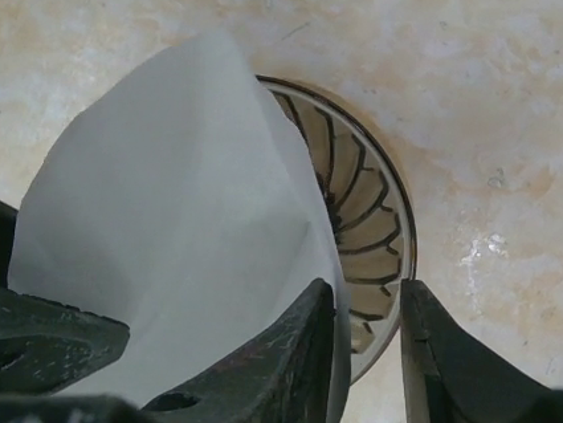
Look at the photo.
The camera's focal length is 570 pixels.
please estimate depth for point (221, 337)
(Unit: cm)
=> 19.2 centimetres.
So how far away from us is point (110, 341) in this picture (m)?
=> 0.162 metres.
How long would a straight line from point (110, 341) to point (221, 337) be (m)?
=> 0.040 metres.
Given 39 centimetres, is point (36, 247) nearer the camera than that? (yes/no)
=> Yes.
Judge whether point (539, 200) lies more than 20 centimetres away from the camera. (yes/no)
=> Yes.
